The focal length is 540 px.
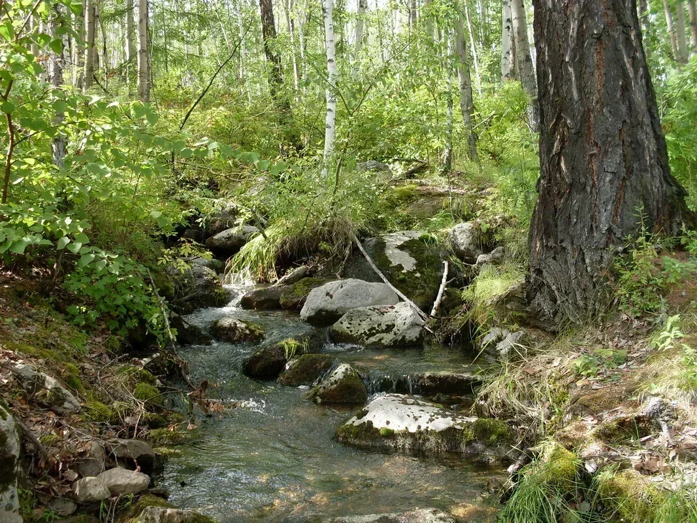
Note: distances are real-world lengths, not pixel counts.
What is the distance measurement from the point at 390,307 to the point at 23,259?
4.38 m

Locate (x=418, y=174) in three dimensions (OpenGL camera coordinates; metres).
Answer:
(1.55, 1.94, -11.96)

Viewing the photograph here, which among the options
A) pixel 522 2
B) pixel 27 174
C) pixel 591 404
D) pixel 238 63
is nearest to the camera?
pixel 27 174

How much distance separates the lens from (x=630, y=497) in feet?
9.05

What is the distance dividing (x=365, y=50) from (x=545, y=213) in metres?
5.55

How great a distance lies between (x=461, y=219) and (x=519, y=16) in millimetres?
4454

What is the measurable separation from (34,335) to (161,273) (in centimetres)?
259

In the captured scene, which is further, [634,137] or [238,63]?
[238,63]

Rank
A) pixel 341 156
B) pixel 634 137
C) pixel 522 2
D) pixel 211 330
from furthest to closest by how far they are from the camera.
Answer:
pixel 522 2, pixel 341 156, pixel 211 330, pixel 634 137

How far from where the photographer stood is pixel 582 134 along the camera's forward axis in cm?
479

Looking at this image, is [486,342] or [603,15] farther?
[486,342]

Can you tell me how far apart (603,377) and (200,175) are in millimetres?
8601

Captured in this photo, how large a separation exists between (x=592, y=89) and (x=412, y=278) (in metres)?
4.00

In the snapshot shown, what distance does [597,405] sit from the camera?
11.9 feet

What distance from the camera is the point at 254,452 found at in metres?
4.22

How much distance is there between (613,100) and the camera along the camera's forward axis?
4.69 meters

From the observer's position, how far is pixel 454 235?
8.36m

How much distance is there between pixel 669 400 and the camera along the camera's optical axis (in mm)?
3291

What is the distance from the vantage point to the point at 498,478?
365 cm

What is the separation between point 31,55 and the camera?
8.19ft

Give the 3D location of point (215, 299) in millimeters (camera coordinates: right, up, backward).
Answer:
(-2094, -592, -8398)

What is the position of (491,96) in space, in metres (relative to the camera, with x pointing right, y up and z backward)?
(3.80, 4.39, -14.38)

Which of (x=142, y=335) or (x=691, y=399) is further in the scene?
(x=142, y=335)
